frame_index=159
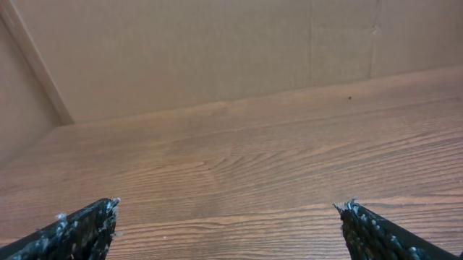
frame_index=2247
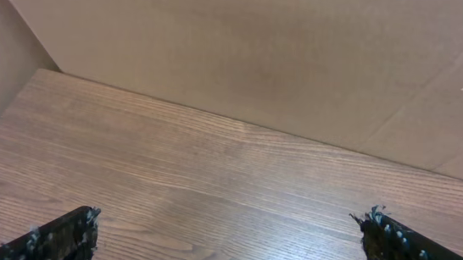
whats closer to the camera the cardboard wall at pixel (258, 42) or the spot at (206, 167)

The cardboard wall at pixel (258, 42)

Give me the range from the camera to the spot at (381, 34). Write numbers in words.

Thirteen inches

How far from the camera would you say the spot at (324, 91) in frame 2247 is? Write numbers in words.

Seventeen inches

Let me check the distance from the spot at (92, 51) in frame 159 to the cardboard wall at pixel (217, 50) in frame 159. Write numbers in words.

Twelve inches

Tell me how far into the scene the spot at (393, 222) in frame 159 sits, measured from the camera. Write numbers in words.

Ten inches

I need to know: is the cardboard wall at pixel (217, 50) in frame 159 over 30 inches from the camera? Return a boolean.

False

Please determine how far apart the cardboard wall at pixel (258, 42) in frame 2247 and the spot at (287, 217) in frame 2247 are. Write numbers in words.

Twelve inches

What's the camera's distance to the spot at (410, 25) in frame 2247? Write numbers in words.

Twelve inches

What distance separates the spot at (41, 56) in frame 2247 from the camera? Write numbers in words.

Twenty-five inches

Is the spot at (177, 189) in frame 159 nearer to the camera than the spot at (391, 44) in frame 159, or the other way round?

The spot at (177, 189) in frame 159

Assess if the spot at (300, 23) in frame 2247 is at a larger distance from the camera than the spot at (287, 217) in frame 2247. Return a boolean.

False

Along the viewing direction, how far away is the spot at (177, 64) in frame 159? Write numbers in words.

Twenty-three inches

